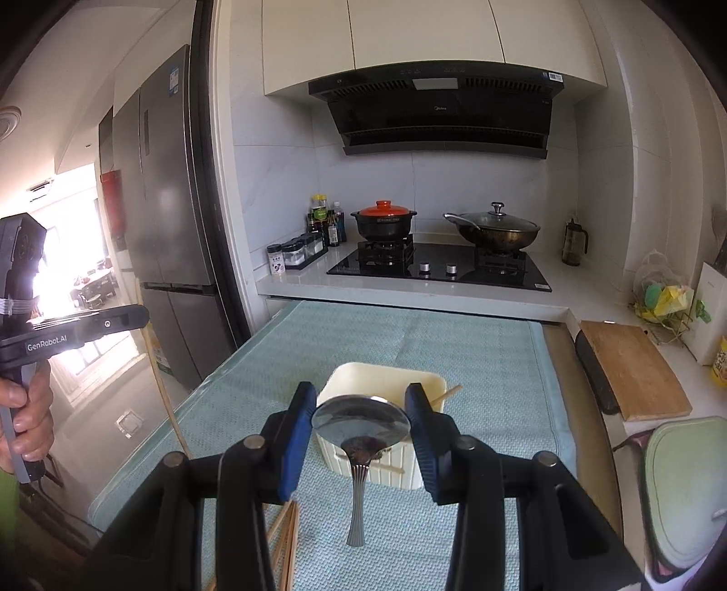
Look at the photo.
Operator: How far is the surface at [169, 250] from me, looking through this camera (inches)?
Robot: 39.7 in
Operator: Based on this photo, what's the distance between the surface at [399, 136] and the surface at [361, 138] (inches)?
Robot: 6.5 in
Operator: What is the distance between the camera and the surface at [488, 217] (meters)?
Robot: 0.833 m
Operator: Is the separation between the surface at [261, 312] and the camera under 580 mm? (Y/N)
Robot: N
